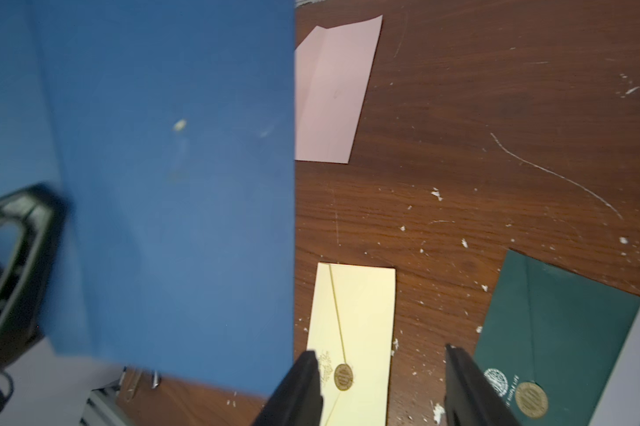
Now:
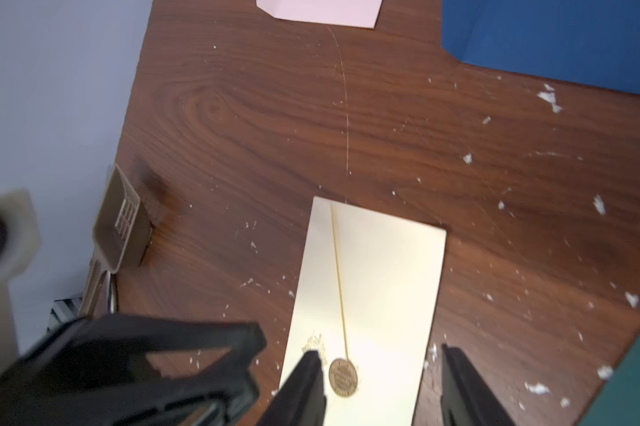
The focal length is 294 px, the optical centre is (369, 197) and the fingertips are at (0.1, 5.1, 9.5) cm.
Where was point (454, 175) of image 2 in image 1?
[396, 238]
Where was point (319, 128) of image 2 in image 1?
[319, 220]
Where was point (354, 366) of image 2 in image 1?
[350, 367]
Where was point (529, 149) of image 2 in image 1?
[431, 220]
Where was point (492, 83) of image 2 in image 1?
[410, 189]
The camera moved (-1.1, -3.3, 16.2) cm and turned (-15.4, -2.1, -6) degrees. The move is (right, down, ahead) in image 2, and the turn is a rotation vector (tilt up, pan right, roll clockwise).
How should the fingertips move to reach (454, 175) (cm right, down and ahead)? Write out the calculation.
Same point in image 1: (396, 238)
Lens distortion: small
With the camera's turn undone = (396, 238) rotated by (15.4, 2.1, 6) degrees = (407, 162)
Shift in x = 407 − 454 = -47 px
Pixels from centre = 407 − 369 = 38 px
Depth = (focal length × move right − pixels from centre × move ahead) ÷ shift = (294 × (-1.1) − 38 × 16.2) ÷ (-47) = (-323.4 − 615.6) ÷ (-47) = -939 ÷ (-47) = 20.0 cm
Right of the camera = (x − centre x) × depth ÷ focal length = (454 − 369) × 20.0 ÷ 294 = 5.8 cm
Down from the camera = (y − centre y) × depth ÷ focal length = (175 − 197) × 20.0 ÷ 294 = -1.5 cm
Offset = (right, down, depth) − fingertips = (5.8, -1.5, 20.0) − (0.1, 5.1, 9.5) = (5.7, -6.6, 10.5) cm
Would the fingertips close on that exact spot? no
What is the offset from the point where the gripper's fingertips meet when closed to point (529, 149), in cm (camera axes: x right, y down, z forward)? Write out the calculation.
Same point in image 1: (431, 220)
Lens distortion: small
With the camera's turn undone = (431, 220) rotated by (15.4, 2.1, 6) degrees = (445, 147)
Shift in x = 445 − 529 = -84 px
Pixels from centre = 445 − 369 = 76 px
Depth = (focal length × move right − pixels from centre × move ahead) ÷ shift = (294 × (-1.1) − 76 × 16.2) ÷ (-84) = (-323.4 − 1231.2) ÷ (-84) = -1554.6 ÷ (-84) = 18.5 cm
Right of the camera ≈ 10.0 cm
Down from the camera ≈ -2.8 cm
Offset = (right, down, depth) − fingertips = (10.0, -2.8, 18.5) − (0.1, 5.1, 9.5) = (9.9, -7.9, 9.0) cm
Would the fingertips close on that exact spot? no
